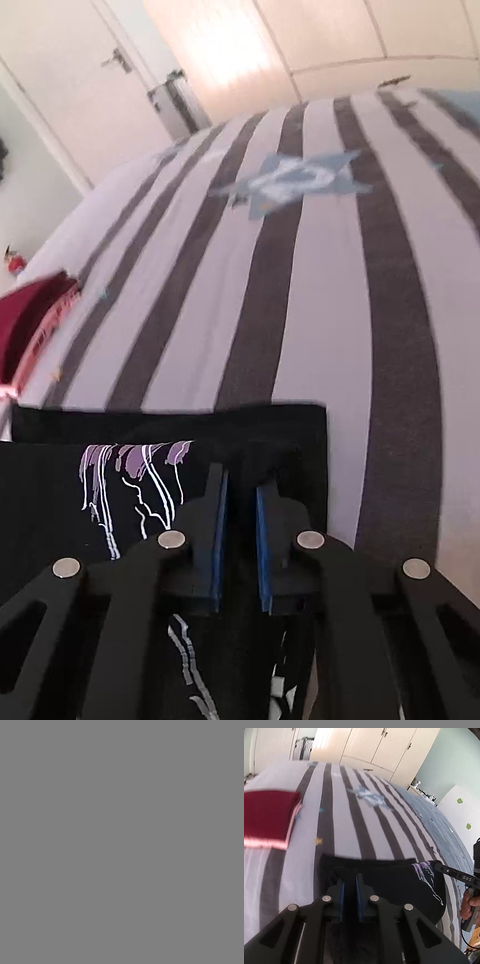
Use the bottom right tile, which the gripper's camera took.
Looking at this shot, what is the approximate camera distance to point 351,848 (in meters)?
0.23

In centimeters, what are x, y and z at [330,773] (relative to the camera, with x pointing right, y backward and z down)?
(-14.6, -46.1, -36.0)

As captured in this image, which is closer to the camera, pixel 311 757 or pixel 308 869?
pixel 308 869

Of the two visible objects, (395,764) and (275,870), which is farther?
(395,764)

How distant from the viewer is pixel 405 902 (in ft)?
0.54

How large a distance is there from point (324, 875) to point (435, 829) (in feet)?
2.01

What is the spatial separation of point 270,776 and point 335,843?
1.550ft

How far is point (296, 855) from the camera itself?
0.17 m

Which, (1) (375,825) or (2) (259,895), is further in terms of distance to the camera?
(1) (375,825)

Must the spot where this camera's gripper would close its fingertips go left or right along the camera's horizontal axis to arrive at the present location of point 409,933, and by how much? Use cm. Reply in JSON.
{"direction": "right", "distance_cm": 4.2}

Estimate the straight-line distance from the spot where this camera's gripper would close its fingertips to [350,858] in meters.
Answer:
0.08

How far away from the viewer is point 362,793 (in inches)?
16.35

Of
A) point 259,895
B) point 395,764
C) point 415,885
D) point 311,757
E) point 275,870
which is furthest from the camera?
point 395,764

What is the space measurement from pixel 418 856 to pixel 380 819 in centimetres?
16.0

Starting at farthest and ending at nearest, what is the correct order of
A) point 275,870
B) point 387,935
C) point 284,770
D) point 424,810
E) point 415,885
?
point 424,810 > point 284,770 > point 415,885 > point 275,870 > point 387,935

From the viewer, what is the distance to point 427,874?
8.56 inches

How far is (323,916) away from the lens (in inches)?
2.22

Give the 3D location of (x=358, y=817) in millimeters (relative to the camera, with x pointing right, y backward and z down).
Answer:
(-9, -298, -76)

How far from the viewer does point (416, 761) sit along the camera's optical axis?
1.13 meters

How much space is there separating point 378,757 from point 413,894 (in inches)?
58.48

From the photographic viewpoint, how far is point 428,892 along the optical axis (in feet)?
0.63

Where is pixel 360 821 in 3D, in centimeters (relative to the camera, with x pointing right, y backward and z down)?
(-0.2, -29.3, -6.4)

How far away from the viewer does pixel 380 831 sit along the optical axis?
11.75 inches

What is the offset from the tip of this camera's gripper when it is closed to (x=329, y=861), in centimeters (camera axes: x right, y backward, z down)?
(-4.2, -5.7, -0.9)

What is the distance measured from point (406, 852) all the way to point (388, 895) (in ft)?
0.53

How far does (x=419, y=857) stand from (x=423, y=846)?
71mm

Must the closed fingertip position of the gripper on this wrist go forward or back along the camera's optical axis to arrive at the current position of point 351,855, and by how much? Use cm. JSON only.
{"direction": "forward", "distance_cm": 8.6}
